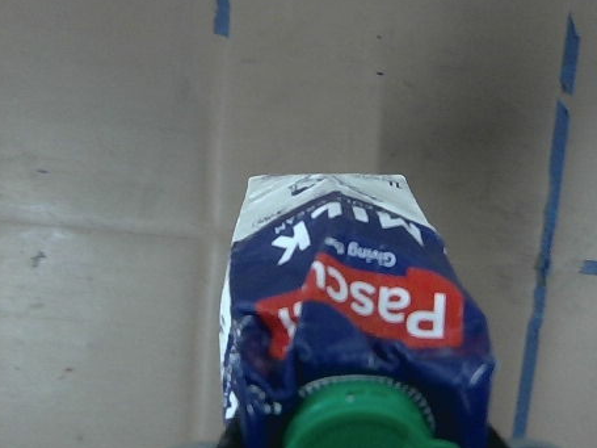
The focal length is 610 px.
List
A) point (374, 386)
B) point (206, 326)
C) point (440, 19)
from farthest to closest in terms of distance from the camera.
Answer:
point (206, 326)
point (440, 19)
point (374, 386)

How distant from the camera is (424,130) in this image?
0.407 meters

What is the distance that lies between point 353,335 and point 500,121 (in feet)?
1.057

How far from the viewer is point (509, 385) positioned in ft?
1.440

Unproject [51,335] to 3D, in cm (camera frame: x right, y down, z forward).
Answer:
(-17.2, 7.8, 43.1)

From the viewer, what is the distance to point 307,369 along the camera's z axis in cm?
11.8

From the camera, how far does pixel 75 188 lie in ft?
1.354

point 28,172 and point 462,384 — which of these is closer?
point 462,384

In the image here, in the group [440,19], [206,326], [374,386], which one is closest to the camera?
[374,386]

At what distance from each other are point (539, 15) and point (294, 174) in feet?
0.632

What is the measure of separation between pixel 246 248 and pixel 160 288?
11.11 inches

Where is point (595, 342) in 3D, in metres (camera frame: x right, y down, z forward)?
(0.210, 0.084, 0.434)

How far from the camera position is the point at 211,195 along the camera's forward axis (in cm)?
41.4

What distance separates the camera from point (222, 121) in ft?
1.328

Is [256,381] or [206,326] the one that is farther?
[206,326]

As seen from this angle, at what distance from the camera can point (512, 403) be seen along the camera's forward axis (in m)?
0.440

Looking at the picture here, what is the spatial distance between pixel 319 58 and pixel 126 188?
156mm

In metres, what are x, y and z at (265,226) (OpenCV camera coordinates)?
(-0.009, 0.001, 0.167)

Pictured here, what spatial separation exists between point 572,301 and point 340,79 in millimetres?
225

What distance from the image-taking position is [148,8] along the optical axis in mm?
392

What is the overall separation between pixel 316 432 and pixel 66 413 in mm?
381

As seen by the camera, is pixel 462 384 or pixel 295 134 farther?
pixel 295 134

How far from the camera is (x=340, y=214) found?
6.28 inches
